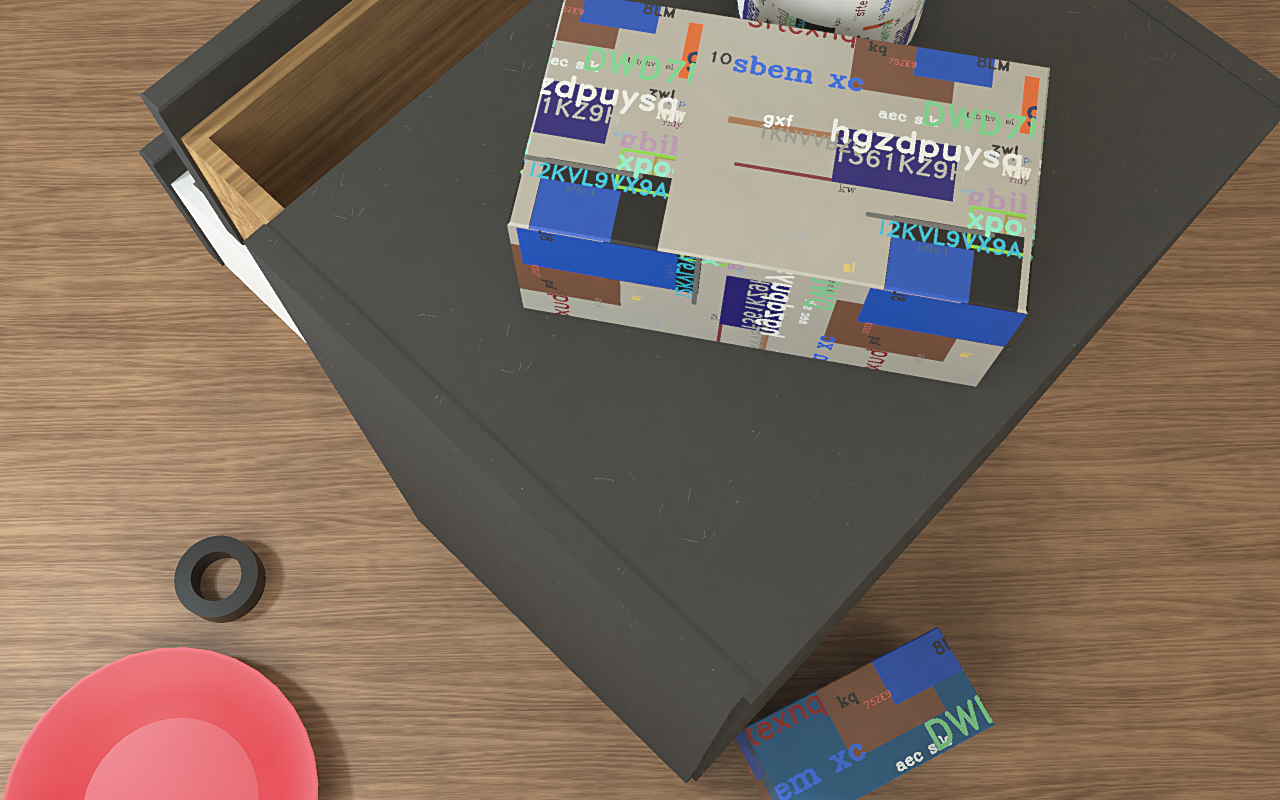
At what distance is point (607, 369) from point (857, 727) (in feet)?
1.168

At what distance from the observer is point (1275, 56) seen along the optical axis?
967mm

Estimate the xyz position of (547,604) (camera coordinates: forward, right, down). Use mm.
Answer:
(609, -44, 98)

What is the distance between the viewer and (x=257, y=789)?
778 mm

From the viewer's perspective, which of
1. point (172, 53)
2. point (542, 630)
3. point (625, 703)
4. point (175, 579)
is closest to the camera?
point (625, 703)

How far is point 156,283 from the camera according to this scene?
899mm

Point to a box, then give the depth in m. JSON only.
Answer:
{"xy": [781, 189], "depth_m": 0.401}

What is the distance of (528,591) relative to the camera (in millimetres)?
632

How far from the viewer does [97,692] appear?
2.571 feet

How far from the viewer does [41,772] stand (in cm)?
76.9

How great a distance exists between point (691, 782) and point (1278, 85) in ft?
1.671

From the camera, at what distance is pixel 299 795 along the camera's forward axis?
0.764 m

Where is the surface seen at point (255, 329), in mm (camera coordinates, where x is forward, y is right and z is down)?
(887, -268, -49)

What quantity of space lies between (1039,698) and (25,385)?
2.313ft

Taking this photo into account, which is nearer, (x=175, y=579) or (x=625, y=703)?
(x=625, y=703)

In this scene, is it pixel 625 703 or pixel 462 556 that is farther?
pixel 462 556

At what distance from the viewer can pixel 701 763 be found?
2.214 ft

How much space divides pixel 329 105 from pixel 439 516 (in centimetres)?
23.6
